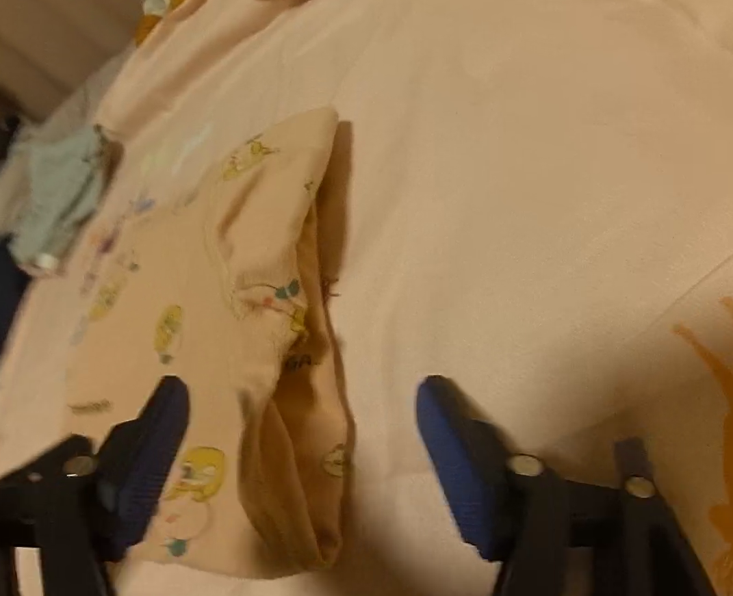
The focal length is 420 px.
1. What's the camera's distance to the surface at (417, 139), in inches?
6.7 in
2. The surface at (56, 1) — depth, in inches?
33.9 in
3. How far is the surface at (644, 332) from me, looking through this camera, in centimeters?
8.9 cm
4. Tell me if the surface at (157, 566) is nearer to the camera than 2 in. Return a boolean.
false
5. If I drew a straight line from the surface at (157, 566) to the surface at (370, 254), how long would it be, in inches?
6.3 in
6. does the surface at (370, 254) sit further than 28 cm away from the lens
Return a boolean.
false
